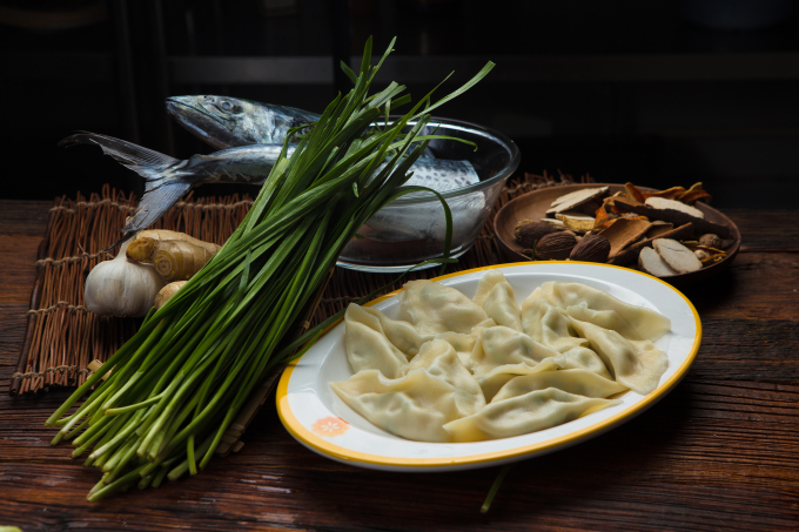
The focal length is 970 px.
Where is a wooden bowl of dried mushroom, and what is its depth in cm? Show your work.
Location: (620, 230)
Edges: (494, 221), (738, 240)
Size in the image = √((738 − 494)² + (240 − 221)²) = 245 px
Physical size ≈ 21.1 cm
Distance = focal length × physical size / size in the image = 970 × 21.1 / 245 = 83.5 cm
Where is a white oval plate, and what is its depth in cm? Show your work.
Location: (422, 456)
Edges: (288, 428), (697, 318)
Size in the image = √((697 − 288)² + (428 − 318)²) = 424 px
Physical size ≈ 26.7 cm
Distance = focal length × physical size / size in the image = 970 × 26.7 / 424 = 61.1 cm
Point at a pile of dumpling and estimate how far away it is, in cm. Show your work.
Location: (497, 359)
Edges: (330, 383), (669, 329)
Size in the image = √((669 − 330)² + (383 − 329)²) = 343 px
Physical size ≈ 23.2 cm
Distance = focal length × physical size / size in the image = 970 × 23.2 / 343 = 65.6 cm
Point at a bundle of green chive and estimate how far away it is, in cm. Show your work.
Location: (248, 296)
Edges: (89, 497), (488, 64)
Size in the image = √((488 − 89)² + (497 − 64)²) = 589 px
Physical size ≈ 39.2 cm
Distance = focal length × physical size / size in the image = 970 × 39.2 / 589 = 64.6 cm
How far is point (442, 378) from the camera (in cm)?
62.7
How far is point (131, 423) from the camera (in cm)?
60.1
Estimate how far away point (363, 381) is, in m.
0.638
